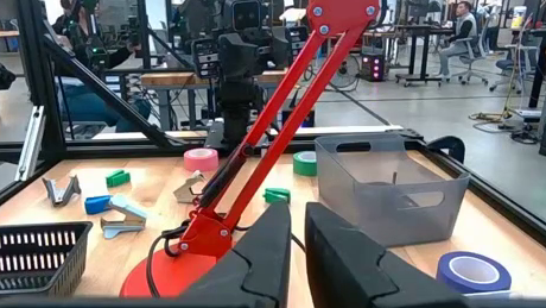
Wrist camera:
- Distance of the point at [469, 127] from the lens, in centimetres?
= 380.1
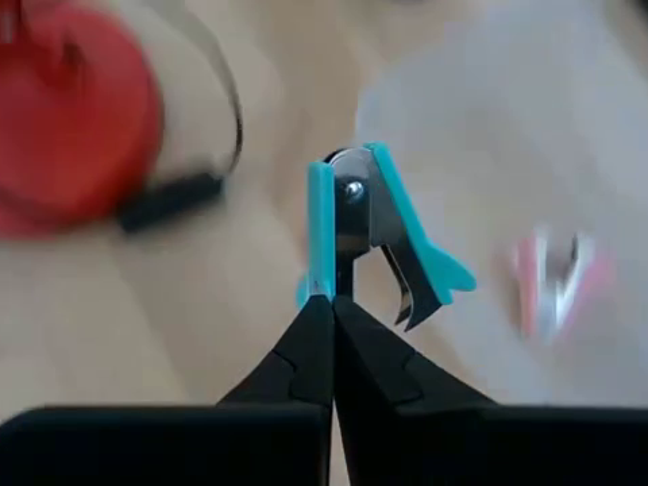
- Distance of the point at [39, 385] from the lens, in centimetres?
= 22.0
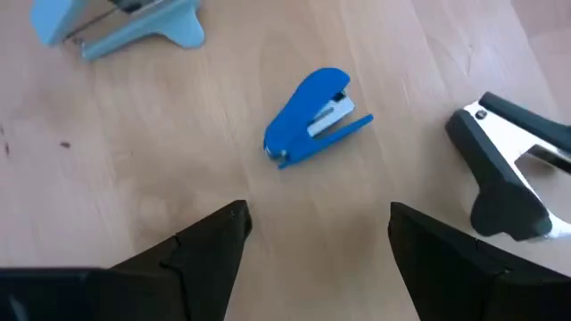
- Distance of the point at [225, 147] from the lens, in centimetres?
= 10.9
